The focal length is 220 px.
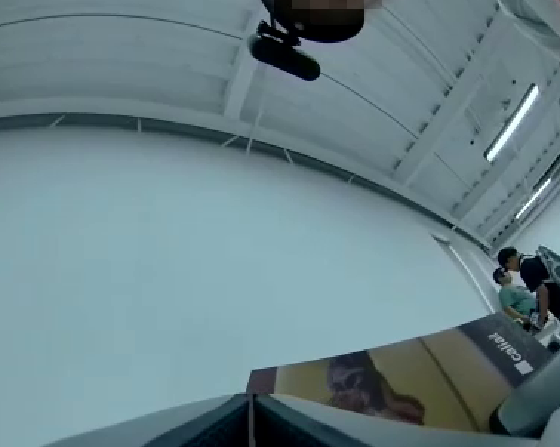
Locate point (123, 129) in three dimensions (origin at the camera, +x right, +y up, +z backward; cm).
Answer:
(-97.5, 67.0, -127.0)

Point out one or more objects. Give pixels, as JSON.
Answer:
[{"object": "book", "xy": [428, 385]}]

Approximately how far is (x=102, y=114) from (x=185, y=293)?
1449 millimetres

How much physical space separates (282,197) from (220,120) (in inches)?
27.10

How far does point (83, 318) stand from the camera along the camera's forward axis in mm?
354

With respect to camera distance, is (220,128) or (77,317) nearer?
(77,317)

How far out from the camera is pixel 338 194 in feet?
5.643

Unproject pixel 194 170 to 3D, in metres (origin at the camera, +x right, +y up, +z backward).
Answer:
(-0.422, 0.280, -1.111)

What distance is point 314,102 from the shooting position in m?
1.751

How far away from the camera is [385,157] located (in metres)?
2.303

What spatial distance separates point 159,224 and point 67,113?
4.087ft

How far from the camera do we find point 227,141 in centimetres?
156.3

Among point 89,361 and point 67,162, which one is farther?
point 67,162

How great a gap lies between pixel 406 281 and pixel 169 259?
3.846ft

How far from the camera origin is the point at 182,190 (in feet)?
3.041

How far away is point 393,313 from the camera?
2.833 ft

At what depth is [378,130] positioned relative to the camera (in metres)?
2.073

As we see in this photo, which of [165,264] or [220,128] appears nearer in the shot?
[165,264]
